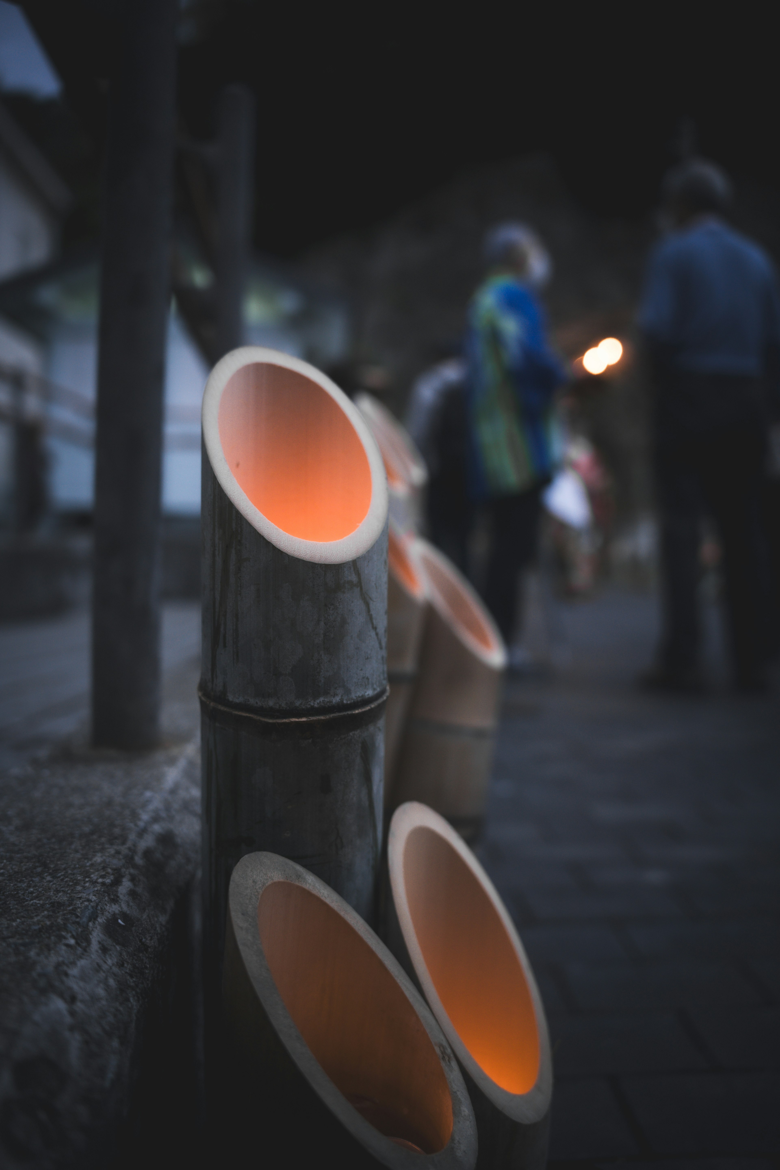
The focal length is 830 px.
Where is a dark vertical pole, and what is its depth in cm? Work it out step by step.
Location: (233, 212)
Opposite edges: (226, 352), (240, 86)
Span in the image = sqrt((240 - 226)^2 + (352 - 86)^2) = 266 px
True span: about 61.2 cm
Distance from the camera = focal length * true span / span in the image = 830 * 61.2 / 266 = 191.0 cm
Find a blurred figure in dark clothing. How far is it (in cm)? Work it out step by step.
Location: (509, 410)
Opposite edges: (509, 641), (512, 224)
Span in the image = sqrt((512 - 509)^2 + (641 - 224)^2) = 417 px
True span: about 145.3 cm
Distance from the camera = focal length * true span / span in the image = 830 * 145.3 / 417 = 289.2 cm
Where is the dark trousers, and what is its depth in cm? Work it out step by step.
Location: (740, 532)
Opposite edges: (710, 432), (738, 682)
Span in the image = sqrt((738 - 710)^2 + (682 - 432)^2) = 252 px
True span: about 94.1 cm
Distance from the camera = focal length * true span / span in the image = 830 * 94.1 / 252 = 309.9 cm
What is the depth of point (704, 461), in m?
3.081
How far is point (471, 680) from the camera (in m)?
1.429
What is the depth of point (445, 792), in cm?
143.8
